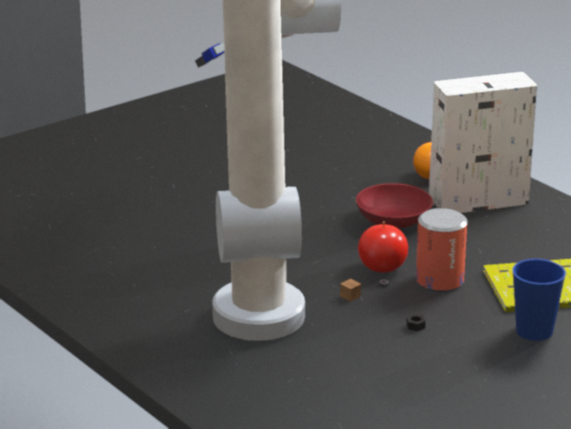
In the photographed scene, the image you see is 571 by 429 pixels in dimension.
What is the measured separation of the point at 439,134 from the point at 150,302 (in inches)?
22.65

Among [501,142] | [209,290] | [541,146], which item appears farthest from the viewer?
[541,146]

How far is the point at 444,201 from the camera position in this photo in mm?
2903

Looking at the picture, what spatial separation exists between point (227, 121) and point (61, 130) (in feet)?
2.663

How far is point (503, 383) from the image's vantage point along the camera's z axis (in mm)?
2445

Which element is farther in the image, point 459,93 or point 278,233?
point 459,93

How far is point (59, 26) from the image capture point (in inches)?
184.10

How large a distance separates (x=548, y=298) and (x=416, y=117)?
3.074m

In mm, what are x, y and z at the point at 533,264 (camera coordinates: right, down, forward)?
(364, 73, 2563)

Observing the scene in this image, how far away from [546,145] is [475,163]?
8.300ft

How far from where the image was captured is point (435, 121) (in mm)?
2881

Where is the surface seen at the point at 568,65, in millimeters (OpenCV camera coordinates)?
(968, -508, 5953)

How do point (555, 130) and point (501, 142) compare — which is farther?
point (555, 130)

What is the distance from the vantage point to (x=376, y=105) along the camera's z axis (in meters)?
3.329

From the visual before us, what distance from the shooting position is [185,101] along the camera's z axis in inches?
131.77

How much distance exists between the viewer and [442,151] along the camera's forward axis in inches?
112.97

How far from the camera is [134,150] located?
3144 mm
